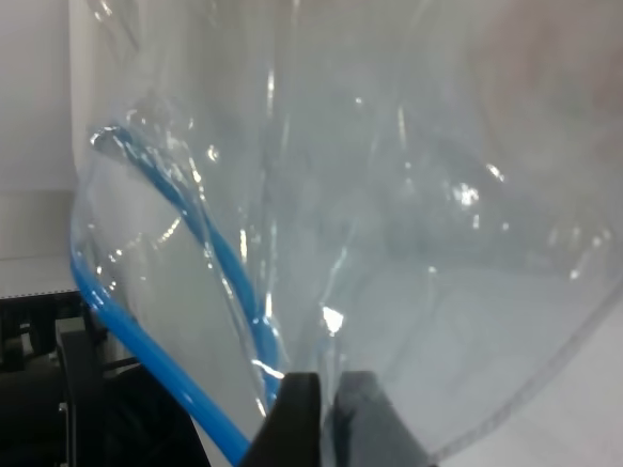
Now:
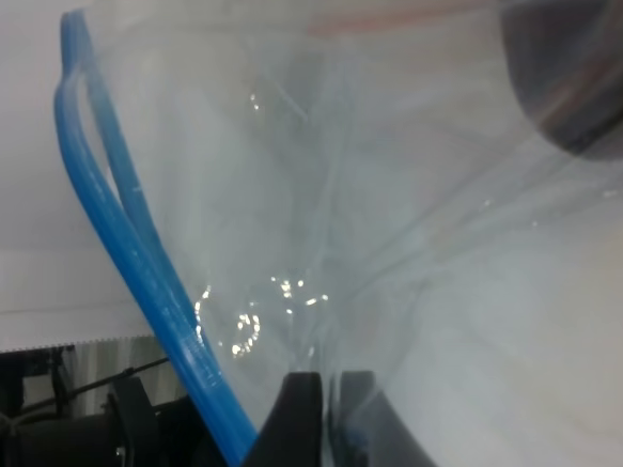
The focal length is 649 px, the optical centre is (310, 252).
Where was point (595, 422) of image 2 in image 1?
on the gripper
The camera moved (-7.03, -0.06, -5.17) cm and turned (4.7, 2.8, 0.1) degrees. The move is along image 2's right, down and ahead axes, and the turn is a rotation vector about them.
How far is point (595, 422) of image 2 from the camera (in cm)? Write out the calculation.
Same point in image 1: it moves with the camera, so can't triangulate
Depth ≈ 9.5 cm
